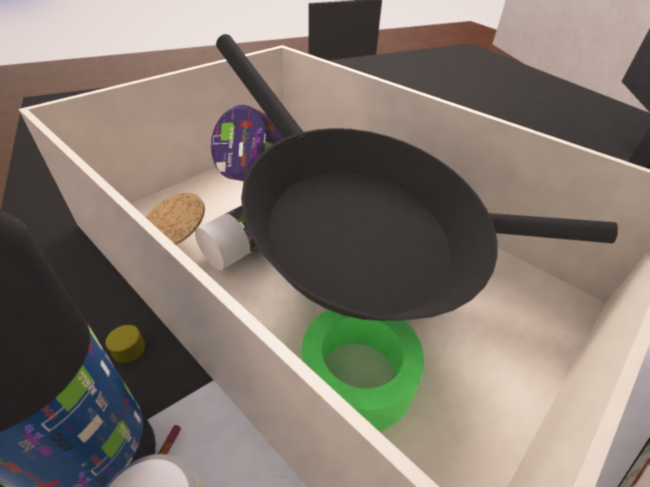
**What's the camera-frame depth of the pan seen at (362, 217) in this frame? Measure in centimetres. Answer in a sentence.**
The estimated depth of the pan seen at (362, 217) from the camera is 40 cm.

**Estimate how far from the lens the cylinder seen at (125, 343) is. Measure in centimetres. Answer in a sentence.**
Measured from the camera, the cylinder seen at (125, 343) is 39 cm away.

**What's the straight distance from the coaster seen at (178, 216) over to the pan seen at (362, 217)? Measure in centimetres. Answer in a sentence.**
Taking depth into account, the coaster seen at (178, 216) and the pan seen at (362, 217) are 24 cm apart.

